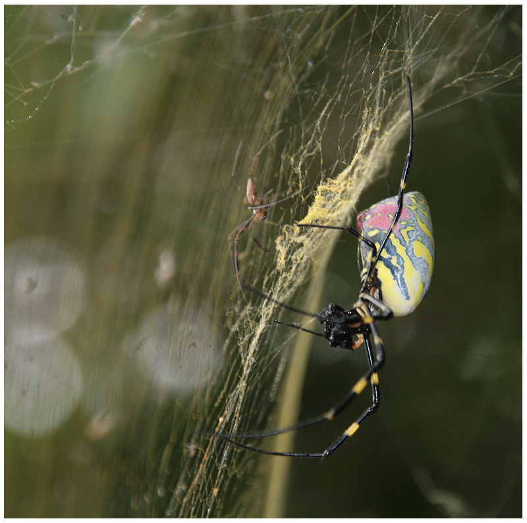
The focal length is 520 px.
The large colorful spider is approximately 1.2 in in width.
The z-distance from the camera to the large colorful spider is 4.0 in.
